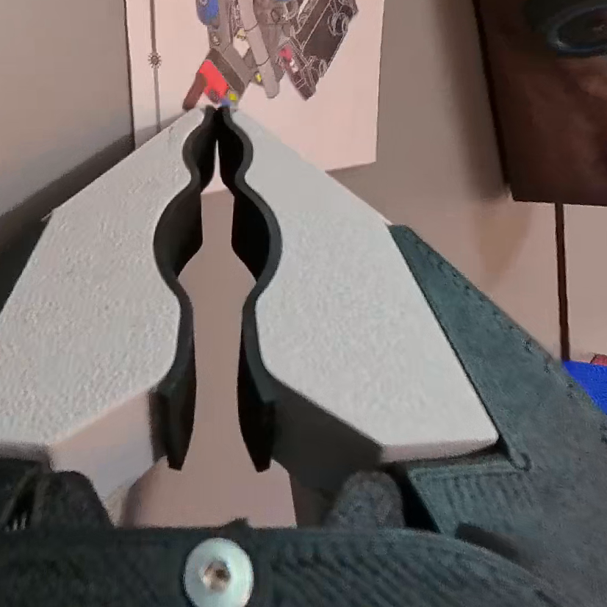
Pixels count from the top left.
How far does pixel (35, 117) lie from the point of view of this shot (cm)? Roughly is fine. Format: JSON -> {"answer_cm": 11}
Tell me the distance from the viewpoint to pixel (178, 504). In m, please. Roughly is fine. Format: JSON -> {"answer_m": 0.16}
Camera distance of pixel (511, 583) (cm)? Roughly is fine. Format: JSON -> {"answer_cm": 6}
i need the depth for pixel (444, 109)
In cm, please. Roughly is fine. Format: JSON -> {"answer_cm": 25}
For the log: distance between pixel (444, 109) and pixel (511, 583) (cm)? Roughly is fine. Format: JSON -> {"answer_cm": 23}
